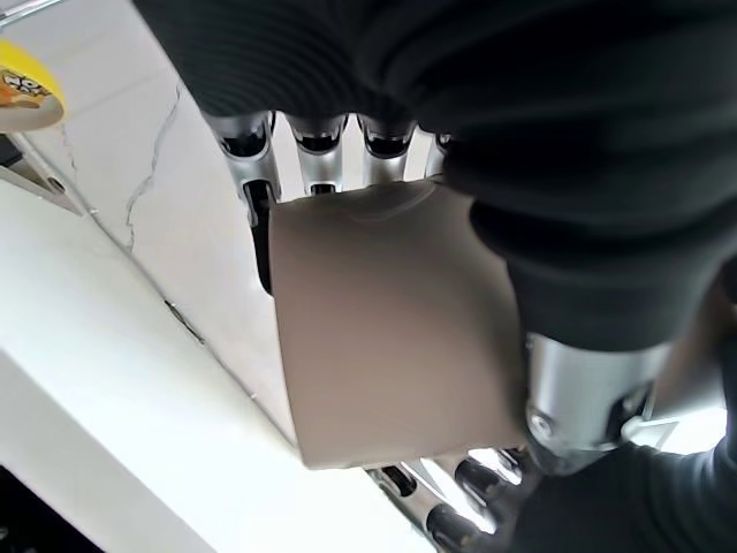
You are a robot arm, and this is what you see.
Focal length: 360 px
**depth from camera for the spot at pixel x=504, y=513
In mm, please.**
129 mm

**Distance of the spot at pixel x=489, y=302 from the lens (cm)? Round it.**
9 cm

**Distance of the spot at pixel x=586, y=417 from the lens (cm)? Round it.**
8 cm

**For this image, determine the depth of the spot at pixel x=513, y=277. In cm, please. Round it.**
7 cm

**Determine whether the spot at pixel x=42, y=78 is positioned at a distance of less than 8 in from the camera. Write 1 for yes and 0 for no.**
0

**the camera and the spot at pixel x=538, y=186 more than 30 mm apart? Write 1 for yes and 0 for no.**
1

